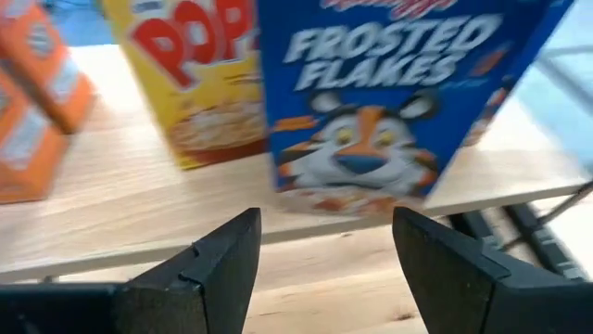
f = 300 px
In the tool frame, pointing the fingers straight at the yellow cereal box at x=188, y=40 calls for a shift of 57 millimeters to the left and 61 millimeters up.
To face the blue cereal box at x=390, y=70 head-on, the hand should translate 16 millimeters to the right and 51 millimeters up.
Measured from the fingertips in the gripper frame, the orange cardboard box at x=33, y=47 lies 153 millimeters to the left, 60 millimeters up and 74 millimeters forward.
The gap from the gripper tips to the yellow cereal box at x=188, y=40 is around 91 millimeters.
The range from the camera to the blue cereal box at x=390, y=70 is 90 millimeters.
